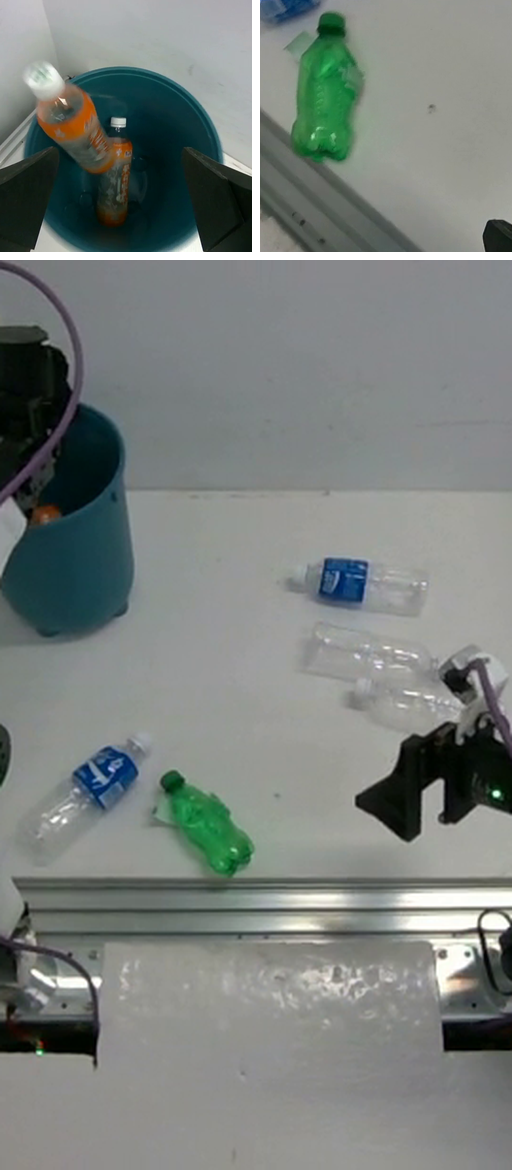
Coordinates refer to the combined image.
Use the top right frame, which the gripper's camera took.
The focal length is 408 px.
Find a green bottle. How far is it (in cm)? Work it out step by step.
Position in the image: (324, 90)
Opposite edges: (322, 160), (337, 14)
Span in pixels = √((337 - 322)² + (160 - 14)²) = 147 px
True span ≈ 15.8 cm
Distance from the camera = focal length × true span / span in pixels = 408 × 15.8 / 147 = 43.9 cm
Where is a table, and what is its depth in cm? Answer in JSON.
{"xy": [496, 121], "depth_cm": 38.1}
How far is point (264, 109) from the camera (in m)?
0.481
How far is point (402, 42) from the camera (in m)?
0.433
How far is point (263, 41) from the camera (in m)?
0.502
